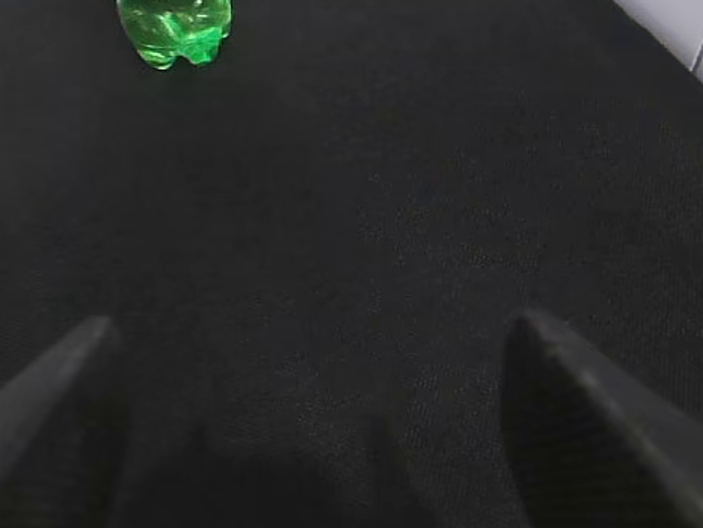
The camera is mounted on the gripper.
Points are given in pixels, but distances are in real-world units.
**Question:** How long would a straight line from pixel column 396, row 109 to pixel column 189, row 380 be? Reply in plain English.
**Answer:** It comes to 16.1 cm.

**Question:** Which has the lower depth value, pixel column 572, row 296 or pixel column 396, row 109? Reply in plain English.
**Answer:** It looks like pixel column 572, row 296 is nearer.

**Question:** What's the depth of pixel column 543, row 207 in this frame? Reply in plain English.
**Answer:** Looks like 31.6 cm.

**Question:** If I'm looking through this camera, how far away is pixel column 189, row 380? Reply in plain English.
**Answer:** Its depth is about 27.8 cm.

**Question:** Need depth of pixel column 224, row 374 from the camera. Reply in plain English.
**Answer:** It's roughly 27.9 cm from the lens.

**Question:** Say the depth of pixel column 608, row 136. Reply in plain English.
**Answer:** Approximately 33.8 cm.

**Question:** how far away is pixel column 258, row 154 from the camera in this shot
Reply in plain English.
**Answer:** It's 33.9 cm away.

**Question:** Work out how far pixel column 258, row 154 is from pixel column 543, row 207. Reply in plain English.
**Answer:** Close to 12.9 cm.

